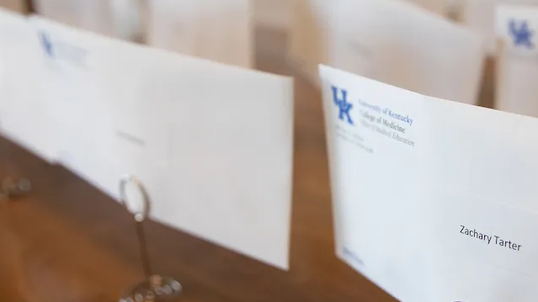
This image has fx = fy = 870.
Q1. What's the range from the camera to the printed name zachary tarter, in millimetres?
A1. 392

Q2. Is the metal card holder @ column 151, row 282 more distant from the camera than 300 mm? Answer yes or no.
A2. yes

Q3. Which one is closer to the lens, the white paper label @ column 507, row 237 or the white envelope @ column 205, row 145, in this image?
A3. white paper label

Q4. Let me know the depth of the spot at pixel column 145, row 93. (in millimetres)
A4. 521

Q5. Give me the depth of the spot at pixel column 79, row 263. (in millimetres)
A5. 602

Q6. How long would a straight line from the white paper label @ column 507, row 237 to the printed name zachary tarter @ column 491, row 238 be, in millimetres?
A6. 9

